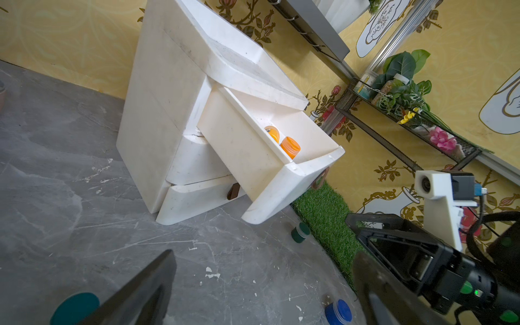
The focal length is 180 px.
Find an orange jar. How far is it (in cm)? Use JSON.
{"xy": [289, 145], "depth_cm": 35.5}
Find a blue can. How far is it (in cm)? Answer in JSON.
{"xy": [338, 314], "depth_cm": 31.9}
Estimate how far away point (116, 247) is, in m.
0.239
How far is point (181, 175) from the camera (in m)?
0.258
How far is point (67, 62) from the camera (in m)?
0.408
